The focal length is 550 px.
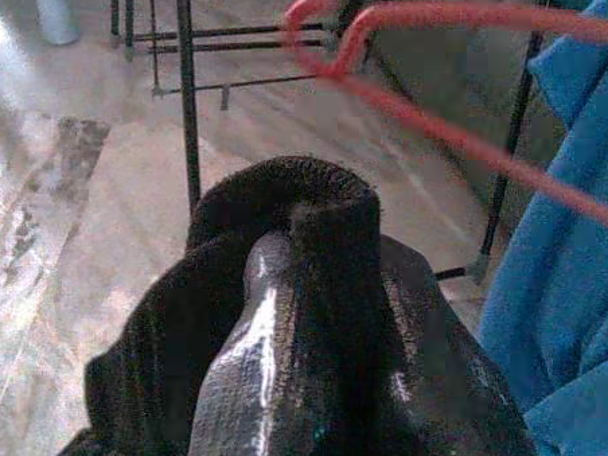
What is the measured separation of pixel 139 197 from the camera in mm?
1031

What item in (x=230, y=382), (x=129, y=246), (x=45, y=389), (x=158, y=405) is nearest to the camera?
(x=230, y=382)

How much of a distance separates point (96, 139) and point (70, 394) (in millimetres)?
542

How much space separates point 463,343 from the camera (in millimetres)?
64

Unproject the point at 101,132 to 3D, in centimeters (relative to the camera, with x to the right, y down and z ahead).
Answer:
(-42.3, -19.9, 111.7)

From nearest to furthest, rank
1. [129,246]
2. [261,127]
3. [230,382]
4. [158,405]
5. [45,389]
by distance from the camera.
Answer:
[230,382], [158,405], [45,389], [129,246], [261,127]

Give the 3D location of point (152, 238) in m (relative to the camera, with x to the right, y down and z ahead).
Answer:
(-0.276, 0.020, 0.978)

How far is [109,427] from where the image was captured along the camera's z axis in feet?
0.410

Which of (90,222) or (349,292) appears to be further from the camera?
(90,222)

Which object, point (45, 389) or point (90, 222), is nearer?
point (45, 389)

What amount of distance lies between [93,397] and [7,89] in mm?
1216

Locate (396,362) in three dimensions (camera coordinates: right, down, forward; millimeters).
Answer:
(10, 15, 61)

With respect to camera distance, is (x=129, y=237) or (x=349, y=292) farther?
(x=129, y=237)

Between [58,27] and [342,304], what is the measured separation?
54.59 inches

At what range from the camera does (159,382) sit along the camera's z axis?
0.370 feet

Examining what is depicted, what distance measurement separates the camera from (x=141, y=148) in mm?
1110

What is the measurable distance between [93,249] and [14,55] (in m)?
0.588

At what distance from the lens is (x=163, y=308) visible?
11.1 centimetres

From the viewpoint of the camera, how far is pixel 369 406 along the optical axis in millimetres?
61

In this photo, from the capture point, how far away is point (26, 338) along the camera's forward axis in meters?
0.818

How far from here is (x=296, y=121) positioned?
124.6cm

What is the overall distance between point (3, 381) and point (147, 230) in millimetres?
338

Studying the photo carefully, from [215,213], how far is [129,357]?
38mm
